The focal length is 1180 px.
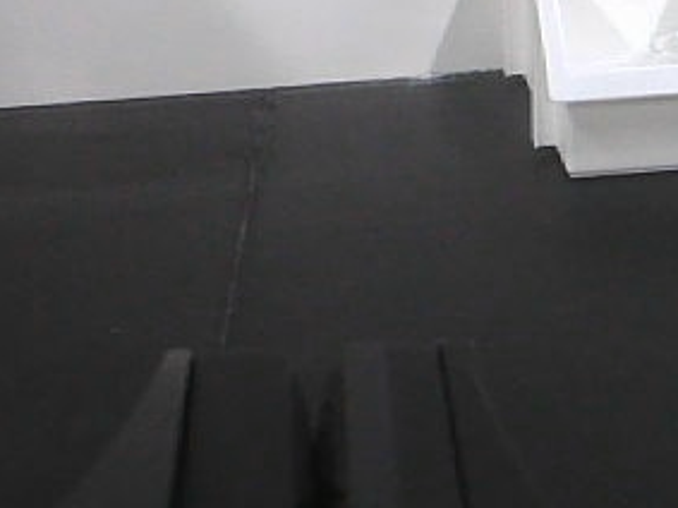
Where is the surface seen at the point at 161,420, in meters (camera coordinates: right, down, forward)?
(-0.015, 0.014, 0.105)

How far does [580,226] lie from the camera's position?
23.76 inches

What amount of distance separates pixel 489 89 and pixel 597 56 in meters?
0.082

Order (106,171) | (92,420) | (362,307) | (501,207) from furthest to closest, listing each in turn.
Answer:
1. (106,171)
2. (501,207)
3. (362,307)
4. (92,420)

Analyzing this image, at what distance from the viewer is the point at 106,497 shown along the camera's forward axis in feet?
0.306

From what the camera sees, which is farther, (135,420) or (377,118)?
(377,118)

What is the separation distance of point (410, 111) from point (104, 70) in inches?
9.20

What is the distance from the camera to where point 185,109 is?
824 millimetres

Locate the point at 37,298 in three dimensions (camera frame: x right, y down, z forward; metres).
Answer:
(-0.147, 0.022, 0.583)

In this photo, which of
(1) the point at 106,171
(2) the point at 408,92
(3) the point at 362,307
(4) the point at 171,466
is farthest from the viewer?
(2) the point at 408,92

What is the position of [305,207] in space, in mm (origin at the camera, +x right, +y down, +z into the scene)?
(-19, -25, 652)

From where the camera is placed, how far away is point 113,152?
759 mm

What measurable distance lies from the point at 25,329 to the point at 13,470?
0.109 meters

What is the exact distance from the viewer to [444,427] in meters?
0.103

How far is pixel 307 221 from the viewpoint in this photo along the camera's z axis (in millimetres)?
635

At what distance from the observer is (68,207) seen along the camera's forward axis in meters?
0.681

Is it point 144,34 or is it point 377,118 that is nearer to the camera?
point 377,118

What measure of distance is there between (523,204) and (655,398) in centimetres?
18.8

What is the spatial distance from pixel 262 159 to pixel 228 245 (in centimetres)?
11.6

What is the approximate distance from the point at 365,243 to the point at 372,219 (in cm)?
2.7

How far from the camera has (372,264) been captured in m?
0.584

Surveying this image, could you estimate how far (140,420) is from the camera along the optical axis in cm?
10.5
